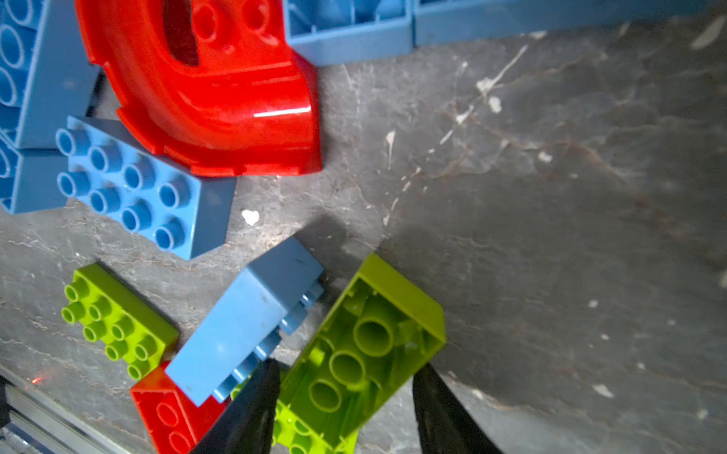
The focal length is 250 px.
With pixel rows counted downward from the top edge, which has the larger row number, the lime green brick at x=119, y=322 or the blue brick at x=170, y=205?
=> The lime green brick
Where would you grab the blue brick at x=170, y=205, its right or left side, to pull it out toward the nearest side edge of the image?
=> Left
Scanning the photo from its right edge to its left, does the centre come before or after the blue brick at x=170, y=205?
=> Before
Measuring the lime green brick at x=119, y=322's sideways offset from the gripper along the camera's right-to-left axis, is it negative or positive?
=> Positive
